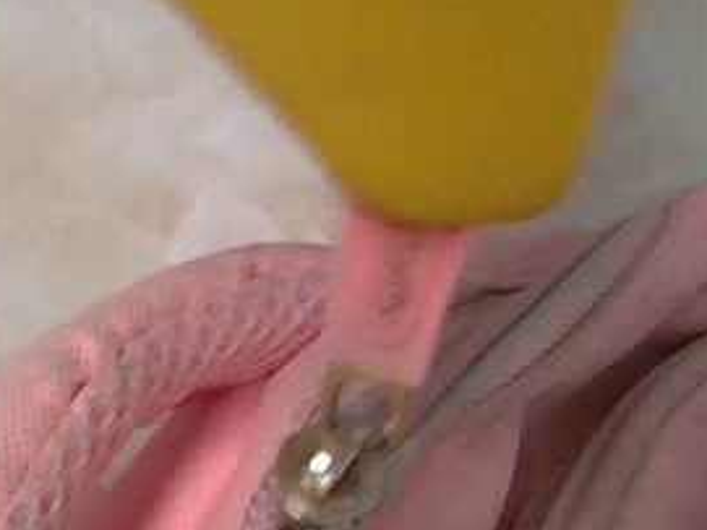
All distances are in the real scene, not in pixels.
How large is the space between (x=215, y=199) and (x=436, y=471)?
3.60 inches

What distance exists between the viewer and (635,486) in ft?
0.47

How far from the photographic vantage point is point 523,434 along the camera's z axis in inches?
5.57

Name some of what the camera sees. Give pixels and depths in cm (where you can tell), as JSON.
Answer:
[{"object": "mesh strap", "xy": [50, 450]}, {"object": "metal slider", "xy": [324, 466], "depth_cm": 9.4}]

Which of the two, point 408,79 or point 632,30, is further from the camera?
point 632,30

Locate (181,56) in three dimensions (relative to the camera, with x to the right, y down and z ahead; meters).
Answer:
(-0.036, -0.044, 0.213)

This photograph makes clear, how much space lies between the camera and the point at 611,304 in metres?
0.14

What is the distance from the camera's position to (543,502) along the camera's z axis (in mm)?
146

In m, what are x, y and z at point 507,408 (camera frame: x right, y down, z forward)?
(0.019, 0.018, 0.133)

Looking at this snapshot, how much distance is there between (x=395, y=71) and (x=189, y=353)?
0.05 metres

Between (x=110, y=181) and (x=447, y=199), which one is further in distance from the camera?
(x=110, y=181)

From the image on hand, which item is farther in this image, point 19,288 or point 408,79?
point 19,288

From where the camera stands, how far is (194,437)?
0.383 ft

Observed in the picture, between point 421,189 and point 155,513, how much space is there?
0.189 ft

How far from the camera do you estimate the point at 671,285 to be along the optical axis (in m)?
0.15

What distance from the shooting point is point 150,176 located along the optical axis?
0.20 metres

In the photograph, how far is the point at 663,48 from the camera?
0.26 metres
